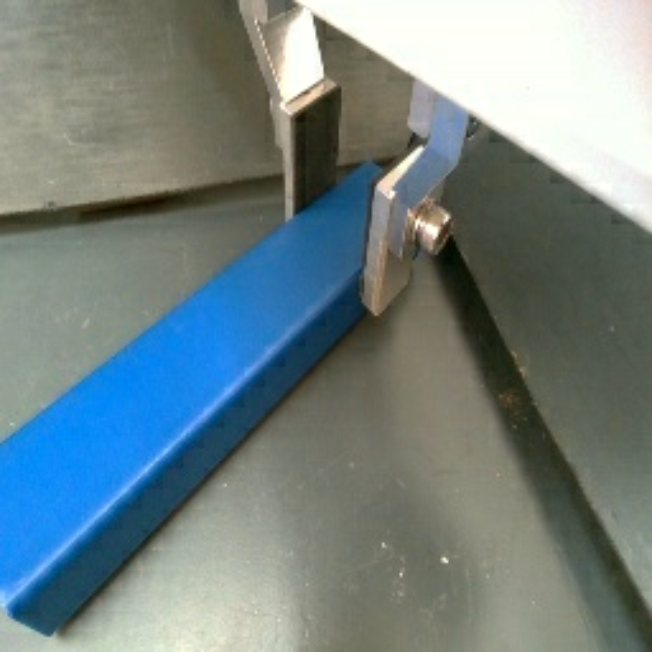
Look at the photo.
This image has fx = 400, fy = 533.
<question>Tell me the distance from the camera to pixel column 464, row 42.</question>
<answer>6.4 cm</answer>
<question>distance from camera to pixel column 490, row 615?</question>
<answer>10.5 cm</answer>
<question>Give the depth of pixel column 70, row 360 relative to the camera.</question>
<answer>13.8 cm</answer>
